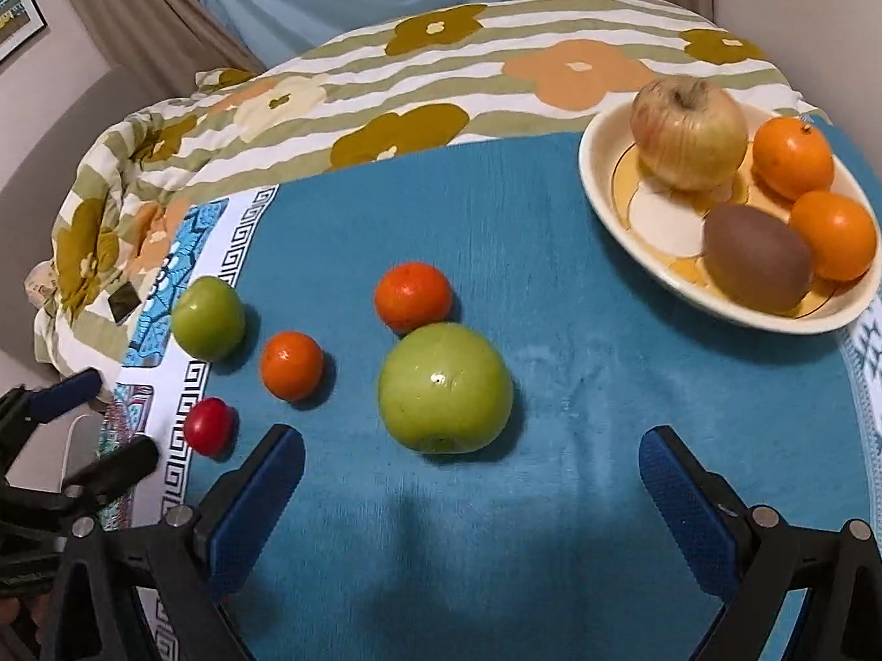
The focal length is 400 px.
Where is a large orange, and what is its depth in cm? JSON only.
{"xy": [411, 294], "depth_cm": 18.6}
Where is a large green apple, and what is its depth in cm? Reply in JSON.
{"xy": [444, 385], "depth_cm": 14.1}
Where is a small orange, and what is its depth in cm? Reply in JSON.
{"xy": [791, 150], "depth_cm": 16.3}
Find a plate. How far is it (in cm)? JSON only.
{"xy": [654, 220], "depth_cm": 20.6}
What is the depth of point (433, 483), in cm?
16.8
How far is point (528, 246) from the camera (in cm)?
22.1
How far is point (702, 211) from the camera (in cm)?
20.3
